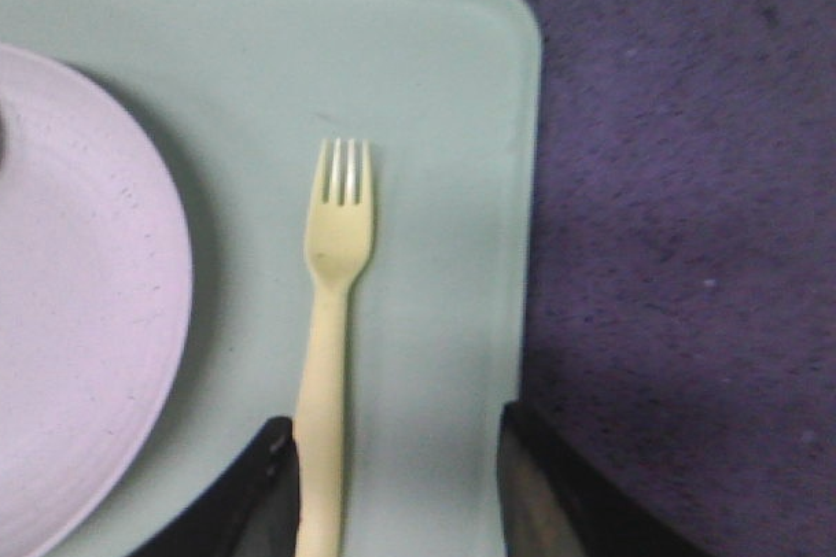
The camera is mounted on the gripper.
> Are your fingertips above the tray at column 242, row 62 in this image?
no
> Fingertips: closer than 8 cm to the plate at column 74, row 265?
no
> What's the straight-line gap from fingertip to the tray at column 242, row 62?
21.1 cm
